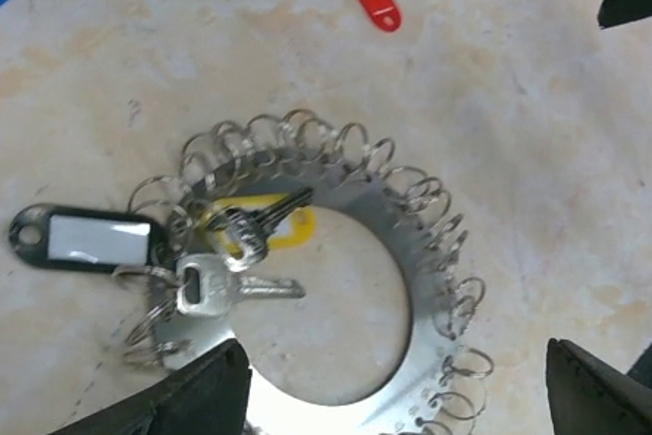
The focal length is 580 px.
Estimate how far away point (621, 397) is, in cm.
10.2
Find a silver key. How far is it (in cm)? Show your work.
Position in the image: (209, 291)
Endpoints: (182, 285), (301, 285)
Span in pixels = 301 − 182 = 119 px
Physical span ≈ 4.8 cm
Distance from the camera = focal length × physical span / span in pixels = 580 × 4.8 / 119 = 23.4 cm
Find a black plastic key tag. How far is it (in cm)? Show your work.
Position in the image: (56, 237)
Endpoints: (88, 270), (91, 210)
Span in pixels = √((91 − 88)² + (270 − 210)²) = 60 px
Physical span ≈ 2.0 cm
Distance from the camera = focal length × physical span / span in pixels = 580 × 2.0 / 60 = 19.3 cm
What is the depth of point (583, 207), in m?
0.362
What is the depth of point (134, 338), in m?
0.198
